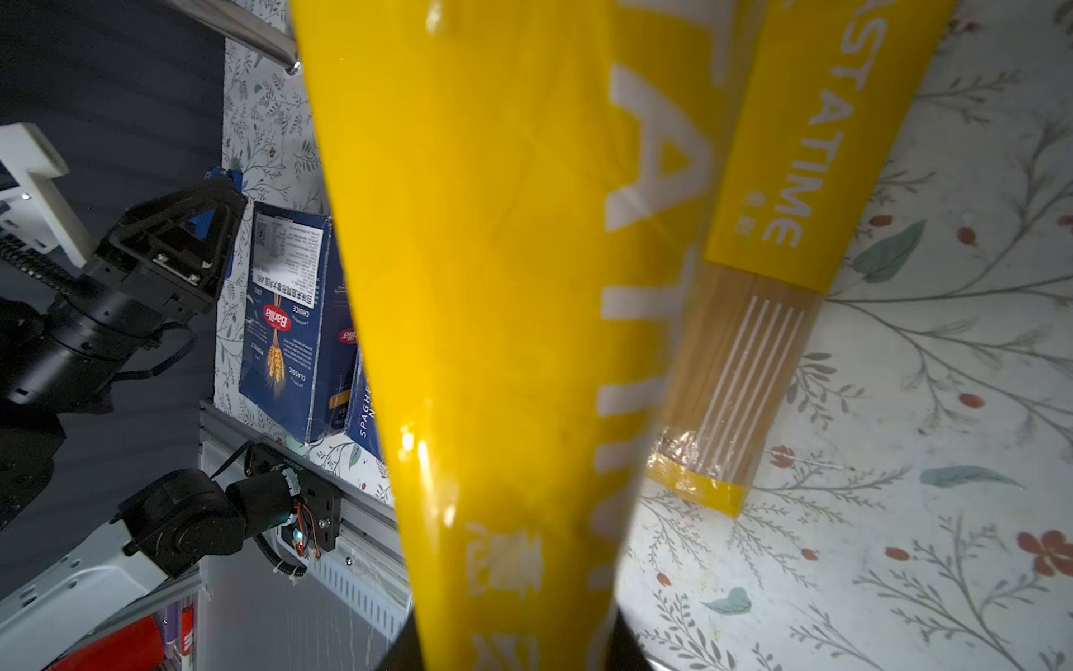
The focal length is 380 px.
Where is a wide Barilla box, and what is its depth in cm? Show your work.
Pixel: (299, 343)
Opposite edges: (292, 435), (310, 213)
Span in the image = √((310 - 292)² + (435 - 213)²) = 223 px
Real span ≈ 19.4 cm
Distance = focal length × real span / span in the image = 380 × 19.4 / 223 = 33.1 cm
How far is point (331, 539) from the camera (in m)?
0.430
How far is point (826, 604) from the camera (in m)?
0.202
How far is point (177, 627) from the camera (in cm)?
70.6
